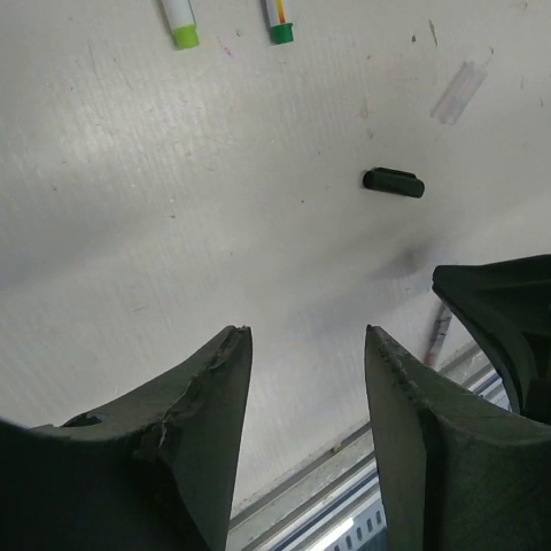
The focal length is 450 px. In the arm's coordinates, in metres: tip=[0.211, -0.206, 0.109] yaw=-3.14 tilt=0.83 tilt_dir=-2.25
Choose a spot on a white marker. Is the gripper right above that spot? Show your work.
White marker: pixel (186, 20)
Spot straight below the gripper: (201, 274)
Error right in the image: about -0.006 m
Error up in the image: about 0.111 m
Image right, in the arm's axes = (cos(yaw), sin(yaw)) = (cos(-3.14), sin(-3.14)) = (-1.000, -0.002)
Image up, in the arm's axes = (-sin(yaw), cos(yaw)) = (0.002, -1.000)
Move = error right * image right + error up * image up = -0.006 * (-1.000, -0.002) + 0.111 * (0.002, -1.000) = (0.006, -0.111) m
Goal = tip + move = (0.211, -0.206) + (0.006, -0.111) = (0.217, -0.317) m
Distance to move = sqrt(0.006^2 + (-0.111)^2) = 0.111 m
Lined up (within 0.02 m)? 0.111 >= 0.02, so no
